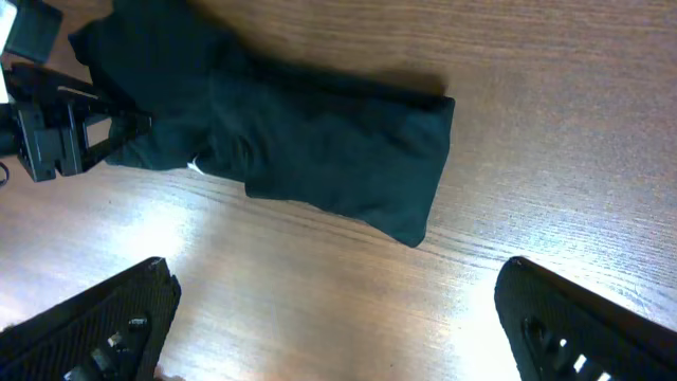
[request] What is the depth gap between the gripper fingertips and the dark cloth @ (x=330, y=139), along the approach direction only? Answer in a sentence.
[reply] The fingertips would draw even with the dark cloth @ (x=330, y=139) after a forward move of 7.9 inches.
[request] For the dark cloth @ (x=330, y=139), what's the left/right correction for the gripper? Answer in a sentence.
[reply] The side offset from the fingertips to the dark cloth @ (x=330, y=139) works out to 0.2 inches left.
